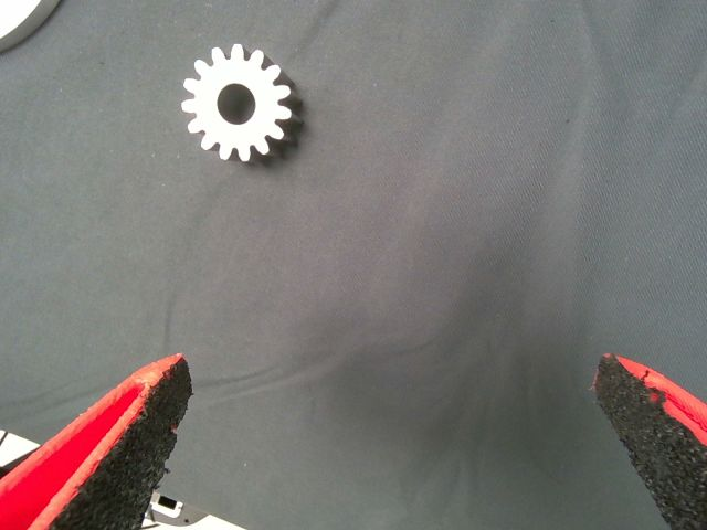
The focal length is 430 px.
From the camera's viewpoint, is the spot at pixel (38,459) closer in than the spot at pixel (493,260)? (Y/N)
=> Y
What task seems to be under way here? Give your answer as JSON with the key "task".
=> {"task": "apparently moving an open gripper to pick up a part from the cloth-covered surface"}
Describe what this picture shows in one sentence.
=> A white toothed gear with a round hole in its center lies on dark grey fabric, with two red gripper fingers with rough black pads reaching in from the lower corners.
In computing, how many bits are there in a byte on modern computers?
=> Eight bits
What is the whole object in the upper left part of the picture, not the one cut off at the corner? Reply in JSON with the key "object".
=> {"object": "white gear"}
